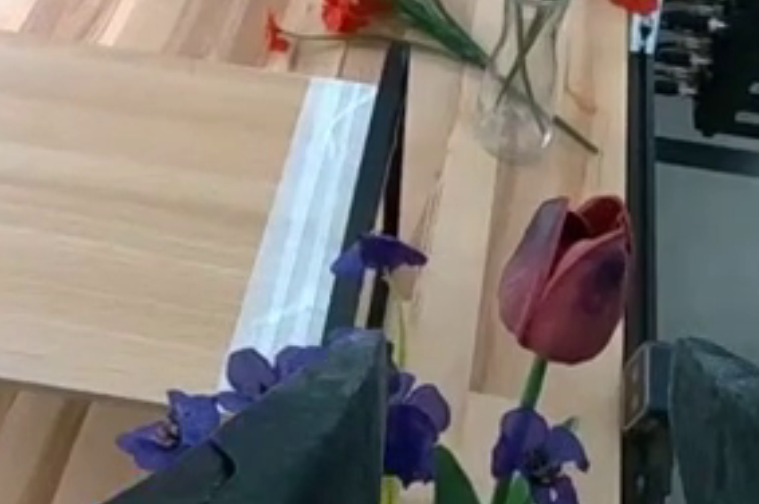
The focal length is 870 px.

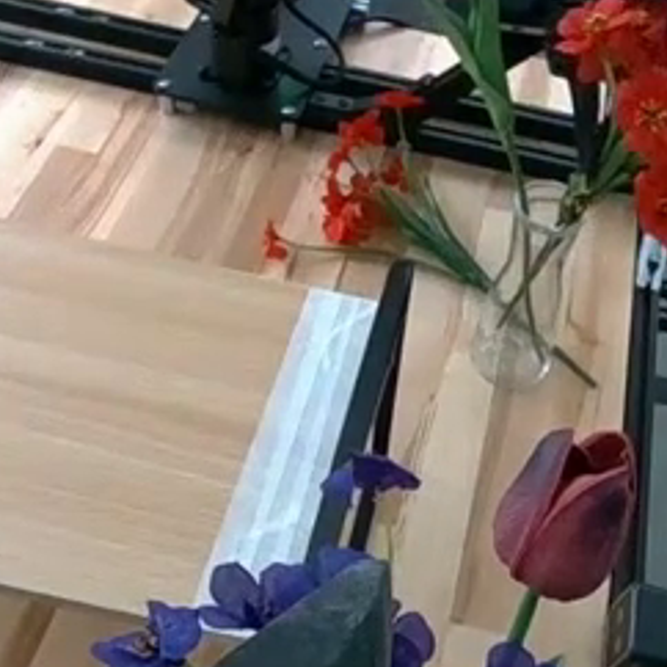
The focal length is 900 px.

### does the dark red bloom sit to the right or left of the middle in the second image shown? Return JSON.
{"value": "right"}

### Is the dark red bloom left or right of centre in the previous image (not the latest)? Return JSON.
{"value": "right"}

